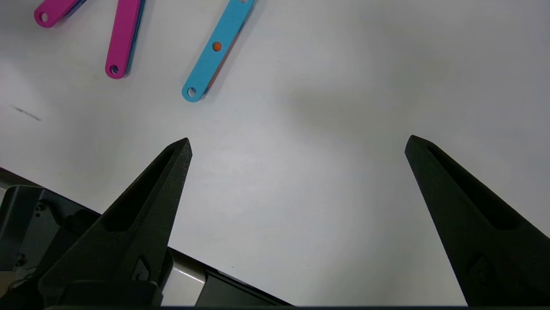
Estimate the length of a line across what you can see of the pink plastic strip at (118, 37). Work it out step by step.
True size ≈ 2.2 cm
Opposite edges: (111, 36), (132, 40)
Size in the image = √((132 − 111)² + (40 − 36)²) = 21 px
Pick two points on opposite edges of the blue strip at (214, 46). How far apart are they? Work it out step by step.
True size ≈ 2.1 cm
Opposite edges: (207, 43), (227, 53)
Size in the image = √((227 − 207)² + (53 − 43)²) = 22 px
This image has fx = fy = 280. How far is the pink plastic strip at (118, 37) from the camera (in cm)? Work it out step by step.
Distance = focal length × true size ÷ size in the image = 280 × 2.2 ÷ 21 = 29.3 cm
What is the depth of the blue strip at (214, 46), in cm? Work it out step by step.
Distance = focal length × true size ÷ size in the image = 280 × 2.1 ÷ 22 = 26.7 cm
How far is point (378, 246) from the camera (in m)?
0.301
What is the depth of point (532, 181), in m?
0.278
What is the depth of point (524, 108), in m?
0.268
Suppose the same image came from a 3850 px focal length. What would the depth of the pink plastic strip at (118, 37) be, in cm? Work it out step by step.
Distance = focal length × true size ÷ size in the image = 3850 × 2.2 ÷ 21 = 403.3 cm
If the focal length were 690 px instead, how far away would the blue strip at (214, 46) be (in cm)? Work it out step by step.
Distance = focal length × true size ÷ size in the image = 690 × 2.1 ÷ 22 = 65.9 cm
